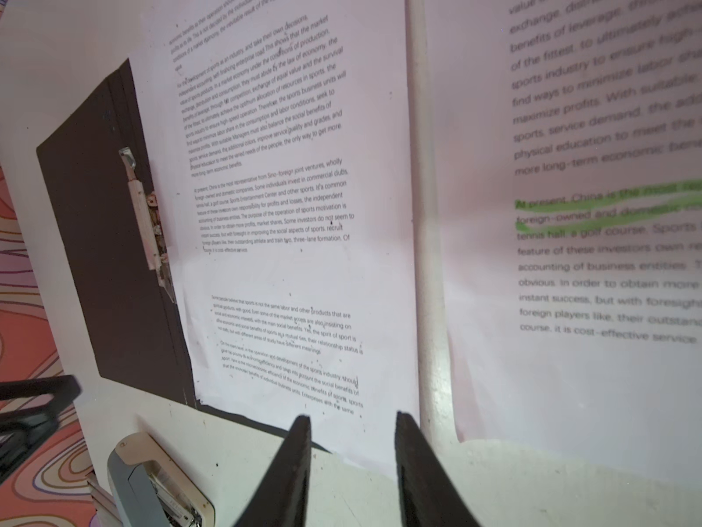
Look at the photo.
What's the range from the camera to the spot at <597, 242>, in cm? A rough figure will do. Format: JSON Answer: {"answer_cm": 11}
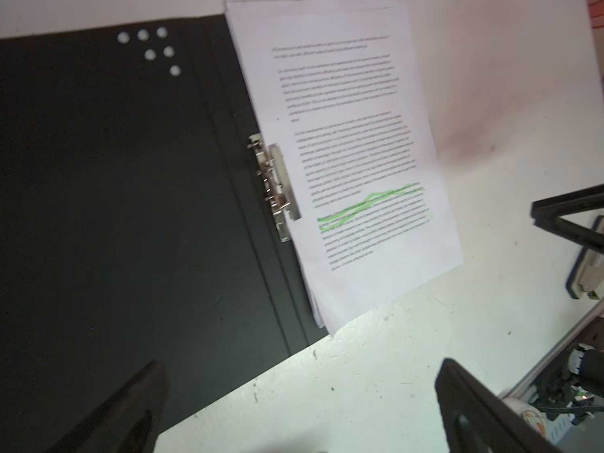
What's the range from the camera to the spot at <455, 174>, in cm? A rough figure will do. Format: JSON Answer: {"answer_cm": 36}
